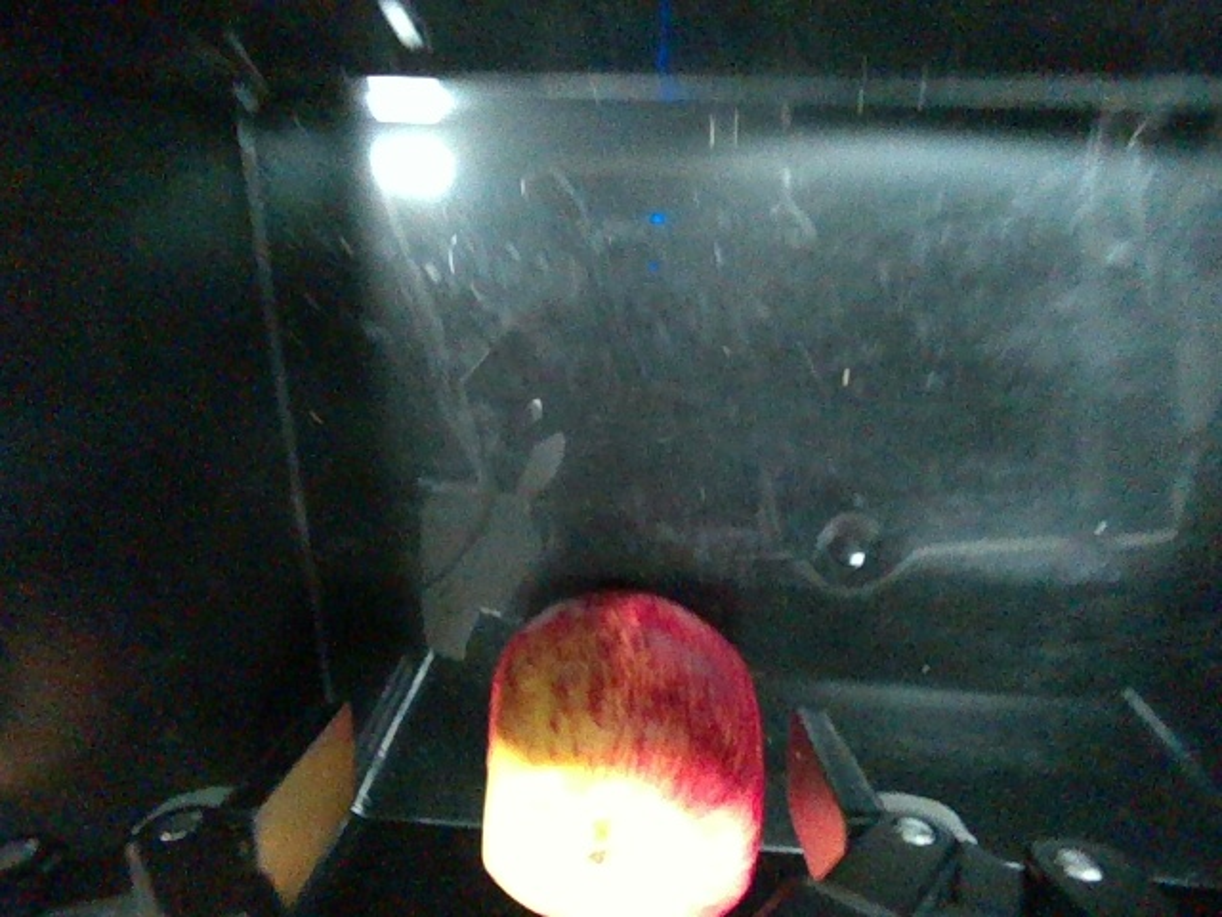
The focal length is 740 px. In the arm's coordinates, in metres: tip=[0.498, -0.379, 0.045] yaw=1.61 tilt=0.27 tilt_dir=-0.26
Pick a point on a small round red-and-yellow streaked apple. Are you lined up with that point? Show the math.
Small round red-and-yellow streaked apple: pixel (625, 734)
Going straight down, the gripper lands at: (570, 746)
Offset right in the picture ≈ 0.014 m
Offset up in the picture ≈ 0.013 m
Picture right, in the arm's axes = (cos(yaw), sin(yaw)) = (cos(1.61), sin(1.61)) = (-0.039, 0.999)
Picture up, in the arm's axes = (-sin(yaw), cos(yaw)) = (-0.999, -0.039)
Move = offset right · picture right + offset up · picture up = 0.014 · (-0.039, 0.999) + 0.013 · (-0.999, -0.039) = (-0.014, 0.013) m
Goal = tip + move = (0.498, -0.379) + (-0.014, 0.013) = (0.484, -0.366) m
Distance to move = √((-0.014)² + 0.013²) = 0.019 m
Lined up (within 0.02 m)? 0.019 < 0.02, so yes
